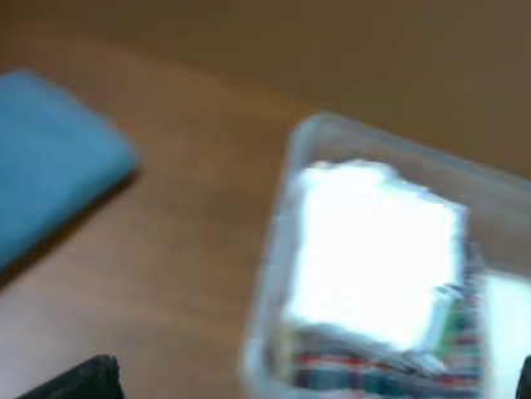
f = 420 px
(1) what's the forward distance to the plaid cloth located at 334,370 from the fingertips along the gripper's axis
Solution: Close to 6.6 inches.
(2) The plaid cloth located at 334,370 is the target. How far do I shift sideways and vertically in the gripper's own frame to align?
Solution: Shift 0.4 inches right and 6.5 inches down.
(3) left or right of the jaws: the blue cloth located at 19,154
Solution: Left, no doubt.
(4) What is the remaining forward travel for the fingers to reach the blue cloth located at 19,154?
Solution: About 12.6 inches.
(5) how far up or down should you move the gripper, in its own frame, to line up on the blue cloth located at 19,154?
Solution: Shift 1.5 inches down.
